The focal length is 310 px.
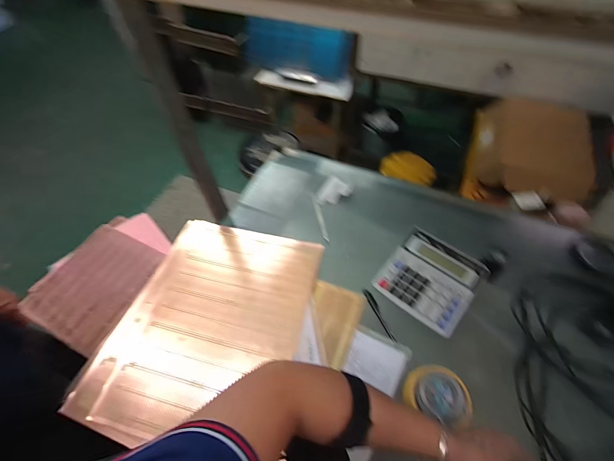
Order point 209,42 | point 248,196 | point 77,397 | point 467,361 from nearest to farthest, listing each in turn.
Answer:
point 77,397, point 467,361, point 248,196, point 209,42

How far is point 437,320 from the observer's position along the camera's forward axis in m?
0.57

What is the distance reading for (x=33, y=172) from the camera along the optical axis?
2089 mm

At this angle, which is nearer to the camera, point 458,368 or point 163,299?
point 163,299

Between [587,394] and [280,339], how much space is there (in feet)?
1.66

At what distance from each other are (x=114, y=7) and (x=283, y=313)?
51.5cm

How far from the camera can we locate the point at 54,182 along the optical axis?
212.2 centimetres

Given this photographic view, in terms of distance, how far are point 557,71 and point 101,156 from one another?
267.8cm

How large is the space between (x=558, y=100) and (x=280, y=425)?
1443mm

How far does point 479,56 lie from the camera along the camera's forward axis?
1.27 m

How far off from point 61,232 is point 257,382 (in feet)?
8.04

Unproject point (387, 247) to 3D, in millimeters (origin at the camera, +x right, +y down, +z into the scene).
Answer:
(168, 35, 647)

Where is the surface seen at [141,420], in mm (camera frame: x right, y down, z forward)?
(-275, 315, 512)

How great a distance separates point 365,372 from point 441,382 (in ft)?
0.40

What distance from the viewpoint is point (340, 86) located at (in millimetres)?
1550

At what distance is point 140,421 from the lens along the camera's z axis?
0.51 m

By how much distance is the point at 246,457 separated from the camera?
8.52 inches

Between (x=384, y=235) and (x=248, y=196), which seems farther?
(x=248, y=196)

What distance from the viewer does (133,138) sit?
2.39 meters

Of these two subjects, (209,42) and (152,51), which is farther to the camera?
(209,42)

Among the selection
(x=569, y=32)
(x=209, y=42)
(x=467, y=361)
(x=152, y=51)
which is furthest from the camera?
(x=209, y=42)

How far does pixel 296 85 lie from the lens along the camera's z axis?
163.5 cm

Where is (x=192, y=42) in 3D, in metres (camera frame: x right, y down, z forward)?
(-0.706, -1.160, 1.904)
